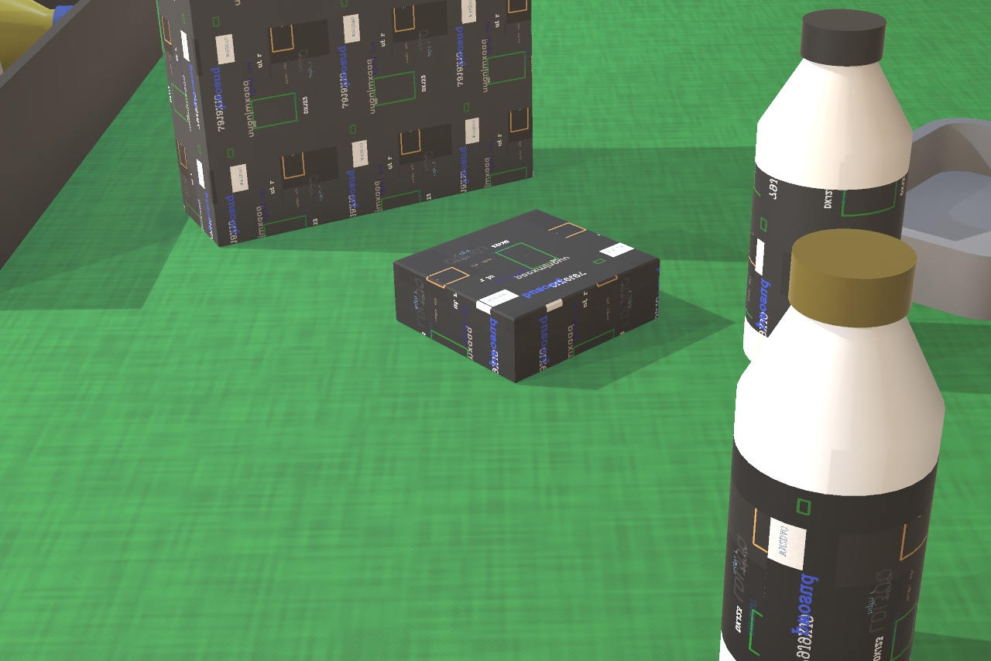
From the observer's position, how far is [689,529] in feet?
1.581

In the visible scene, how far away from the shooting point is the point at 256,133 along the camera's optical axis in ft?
2.236

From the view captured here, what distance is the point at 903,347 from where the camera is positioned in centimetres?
35.5

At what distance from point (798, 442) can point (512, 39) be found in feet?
1.369

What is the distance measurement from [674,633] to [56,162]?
1.539 ft

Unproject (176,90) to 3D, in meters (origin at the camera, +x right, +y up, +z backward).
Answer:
(-0.153, 0.115, -0.695)

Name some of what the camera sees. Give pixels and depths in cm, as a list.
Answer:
- box [526,292]: 57.9 cm

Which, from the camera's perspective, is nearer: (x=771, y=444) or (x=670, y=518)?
(x=771, y=444)

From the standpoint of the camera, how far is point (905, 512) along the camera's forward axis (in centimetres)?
36.4

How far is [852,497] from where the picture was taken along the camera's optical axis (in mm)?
357

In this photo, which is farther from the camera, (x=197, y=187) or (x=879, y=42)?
(x=197, y=187)

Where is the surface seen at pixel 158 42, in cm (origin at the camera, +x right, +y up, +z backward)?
(-22.7, 19.4, -97.5)

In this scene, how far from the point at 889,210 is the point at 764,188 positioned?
4.7 centimetres

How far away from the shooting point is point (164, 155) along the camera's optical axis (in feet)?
2.659

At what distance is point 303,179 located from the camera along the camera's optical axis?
703 mm

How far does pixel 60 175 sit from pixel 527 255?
294 mm

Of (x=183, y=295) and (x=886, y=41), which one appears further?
(x=886, y=41)

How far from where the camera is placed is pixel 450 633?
1.432 feet
